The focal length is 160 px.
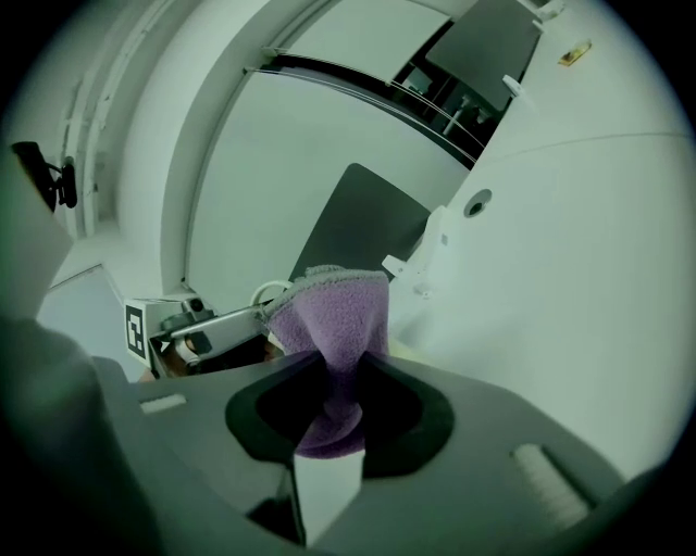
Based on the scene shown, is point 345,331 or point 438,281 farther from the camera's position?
point 438,281

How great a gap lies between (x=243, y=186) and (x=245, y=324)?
2.421 ft

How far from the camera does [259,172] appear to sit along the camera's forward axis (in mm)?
571

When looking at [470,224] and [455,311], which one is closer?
[455,311]

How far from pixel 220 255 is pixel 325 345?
3.084 ft

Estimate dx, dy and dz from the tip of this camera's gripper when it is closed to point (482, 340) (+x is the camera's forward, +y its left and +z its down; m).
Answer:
(0.023, -0.144, 0.013)

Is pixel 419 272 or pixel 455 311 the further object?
pixel 419 272

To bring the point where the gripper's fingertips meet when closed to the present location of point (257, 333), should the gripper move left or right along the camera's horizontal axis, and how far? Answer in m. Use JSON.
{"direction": "left", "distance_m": 0.068}

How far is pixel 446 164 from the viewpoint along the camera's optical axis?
45.5cm

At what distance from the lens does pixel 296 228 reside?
2.079 feet

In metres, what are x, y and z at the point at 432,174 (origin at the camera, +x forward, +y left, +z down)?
(0.478, -0.304, -0.349)

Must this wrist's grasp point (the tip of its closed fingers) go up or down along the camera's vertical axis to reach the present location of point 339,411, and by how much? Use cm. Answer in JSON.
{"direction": "down", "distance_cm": 4.2}

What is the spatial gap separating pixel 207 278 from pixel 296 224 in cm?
71.4

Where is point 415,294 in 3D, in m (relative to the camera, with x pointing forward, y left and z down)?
(0.298, -0.136, 0.038)

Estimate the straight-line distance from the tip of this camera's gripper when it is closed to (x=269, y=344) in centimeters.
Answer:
9.9

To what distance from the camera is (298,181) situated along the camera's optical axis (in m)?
0.567

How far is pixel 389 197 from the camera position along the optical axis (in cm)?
35.9

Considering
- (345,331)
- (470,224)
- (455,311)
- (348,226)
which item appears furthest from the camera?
(348,226)

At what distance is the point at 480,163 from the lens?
28.6 centimetres

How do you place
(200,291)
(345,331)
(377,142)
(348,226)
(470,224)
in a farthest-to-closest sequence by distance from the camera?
1. (200,291)
2. (377,142)
3. (348,226)
4. (470,224)
5. (345,331)

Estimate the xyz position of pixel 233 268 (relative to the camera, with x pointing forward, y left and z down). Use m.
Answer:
(0.765, 0.580, -0.032)

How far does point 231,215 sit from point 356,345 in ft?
2.779

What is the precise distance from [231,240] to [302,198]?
1.420 feet

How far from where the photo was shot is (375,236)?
400 millimetres

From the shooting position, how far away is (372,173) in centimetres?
34.5

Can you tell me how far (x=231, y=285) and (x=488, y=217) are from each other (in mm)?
1058

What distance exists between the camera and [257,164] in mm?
560
